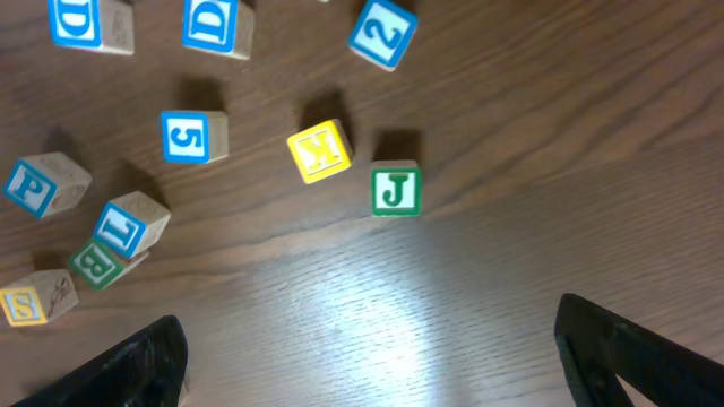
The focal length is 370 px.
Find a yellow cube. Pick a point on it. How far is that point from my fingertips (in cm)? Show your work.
Where the fingertips would meet: pixel (357, 336), depth ≈ 9.5 cm
Yellow cube: pixel (320, 148), depth ≈ 21.7 cm
Forward = object depth - fingertip depth = 21.7 - 9.5 = 12.2 cm
Right of the fingertips ≈ -2.2 cm
Down from the fingertips ≈ -6.6 cm
Straight-line distance = sqrt(forward^2 + right^2 + down^2) = sqrt(12.2^2 + (-2.2)^2 + (-6.6)^2) = 14.0 cm
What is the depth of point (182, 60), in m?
0.239
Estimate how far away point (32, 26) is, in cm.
24.1
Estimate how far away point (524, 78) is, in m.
0.227
